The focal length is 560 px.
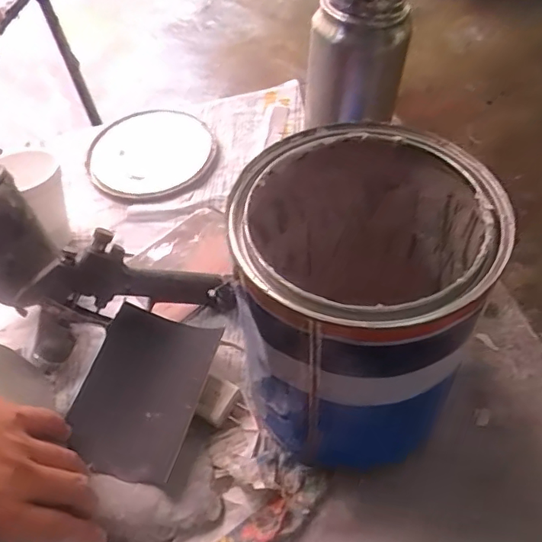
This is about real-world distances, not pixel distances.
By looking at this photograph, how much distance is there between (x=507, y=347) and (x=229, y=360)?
24.8 cm

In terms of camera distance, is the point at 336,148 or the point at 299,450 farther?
the point at 299,450

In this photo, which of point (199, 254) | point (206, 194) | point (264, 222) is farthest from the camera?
point (206, 194)

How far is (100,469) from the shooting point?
17.45 inches

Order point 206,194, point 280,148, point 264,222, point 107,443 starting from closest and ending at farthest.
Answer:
point 280,148
point 264,222
point 107,443
point 206,194

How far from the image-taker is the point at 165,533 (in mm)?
415

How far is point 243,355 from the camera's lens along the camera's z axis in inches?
19.99

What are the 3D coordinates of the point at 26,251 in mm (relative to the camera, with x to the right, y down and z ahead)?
(-209, -17, 477)

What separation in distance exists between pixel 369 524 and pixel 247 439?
0.11 m

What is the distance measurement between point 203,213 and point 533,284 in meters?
1.02

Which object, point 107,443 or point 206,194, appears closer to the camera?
point 107,443

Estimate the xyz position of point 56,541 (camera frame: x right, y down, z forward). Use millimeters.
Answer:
(-138, 174, 358)

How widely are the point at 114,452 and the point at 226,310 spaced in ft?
0.53

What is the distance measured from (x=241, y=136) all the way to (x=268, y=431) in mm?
386

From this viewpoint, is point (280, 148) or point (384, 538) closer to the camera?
point (280, 148)

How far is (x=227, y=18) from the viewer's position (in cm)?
222.2

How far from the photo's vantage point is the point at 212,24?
2.08 metres

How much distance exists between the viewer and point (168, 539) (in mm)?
415

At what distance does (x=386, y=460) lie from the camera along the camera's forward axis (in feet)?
1.41

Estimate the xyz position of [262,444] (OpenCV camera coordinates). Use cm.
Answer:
(-0.7, 14.1, 45.1)

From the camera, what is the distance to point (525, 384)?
1.564ft

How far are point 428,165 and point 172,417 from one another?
0.28 meters

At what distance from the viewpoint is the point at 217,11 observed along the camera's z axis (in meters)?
2.28
